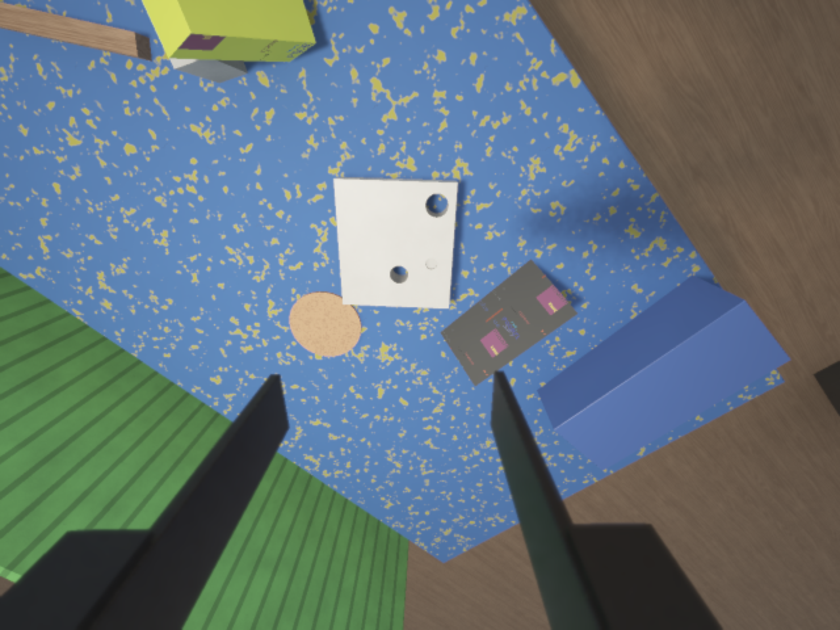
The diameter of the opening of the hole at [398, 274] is 2.2 cm.
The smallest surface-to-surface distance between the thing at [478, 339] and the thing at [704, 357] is 9.2 cm.
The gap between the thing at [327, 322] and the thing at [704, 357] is 26.2 cm.
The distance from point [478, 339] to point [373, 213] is 19.7 cm.
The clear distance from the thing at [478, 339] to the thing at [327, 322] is 10.5 cm.
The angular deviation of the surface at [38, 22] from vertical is 90 deg.
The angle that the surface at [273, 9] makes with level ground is 57 deg.
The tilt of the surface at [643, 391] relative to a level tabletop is 0 deg.
